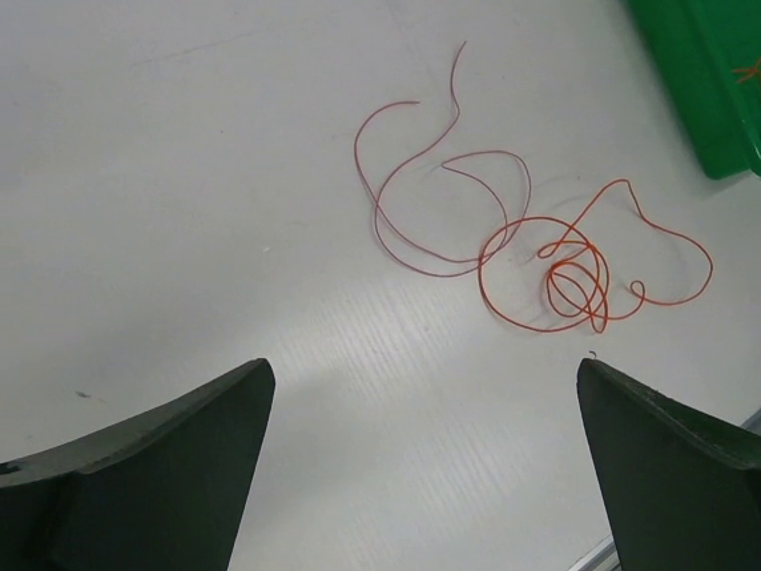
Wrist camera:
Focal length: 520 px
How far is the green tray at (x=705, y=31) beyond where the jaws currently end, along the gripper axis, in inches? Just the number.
14.2
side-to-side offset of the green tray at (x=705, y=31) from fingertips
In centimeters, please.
22.6 to the right
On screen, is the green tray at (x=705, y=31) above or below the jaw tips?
above
